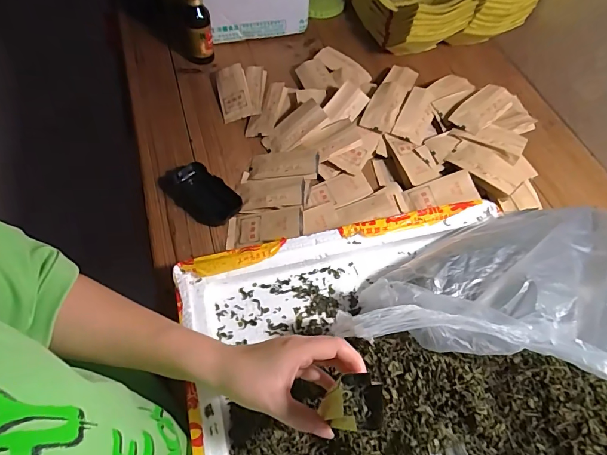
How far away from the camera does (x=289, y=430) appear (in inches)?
16.03

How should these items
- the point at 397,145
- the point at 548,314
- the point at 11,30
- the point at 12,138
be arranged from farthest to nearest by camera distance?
the point at 12,138 > the point at 11,30 > the point at 397,145 > the point at 548,314

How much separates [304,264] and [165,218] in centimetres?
22.1

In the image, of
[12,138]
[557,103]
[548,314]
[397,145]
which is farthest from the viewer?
[12,138]

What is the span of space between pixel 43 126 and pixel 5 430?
2.049 meters

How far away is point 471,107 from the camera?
0.628m

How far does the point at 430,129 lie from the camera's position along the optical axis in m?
0.649

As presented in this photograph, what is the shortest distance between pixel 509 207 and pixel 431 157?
13.7 cm

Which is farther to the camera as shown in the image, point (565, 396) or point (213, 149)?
point (213, 149)

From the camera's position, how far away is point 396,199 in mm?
583

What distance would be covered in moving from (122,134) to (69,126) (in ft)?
0.778

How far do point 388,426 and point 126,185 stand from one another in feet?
7.340

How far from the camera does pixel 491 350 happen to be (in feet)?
1.252

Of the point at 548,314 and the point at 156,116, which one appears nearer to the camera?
the point at 548,314

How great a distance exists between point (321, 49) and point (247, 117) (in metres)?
0.224

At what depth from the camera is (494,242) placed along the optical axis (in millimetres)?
474

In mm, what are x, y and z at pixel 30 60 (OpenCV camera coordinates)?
(-1077, -659, 1518)

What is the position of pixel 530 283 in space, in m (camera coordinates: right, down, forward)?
(0.236, 0.058, 0.400)

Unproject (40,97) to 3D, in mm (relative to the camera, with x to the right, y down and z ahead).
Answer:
(-1156, -571, 1688)

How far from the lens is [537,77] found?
2.446 feet

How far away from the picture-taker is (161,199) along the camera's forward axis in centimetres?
58.2

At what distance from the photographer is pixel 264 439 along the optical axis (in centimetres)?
39.4

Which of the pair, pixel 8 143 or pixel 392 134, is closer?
pixel 392 134
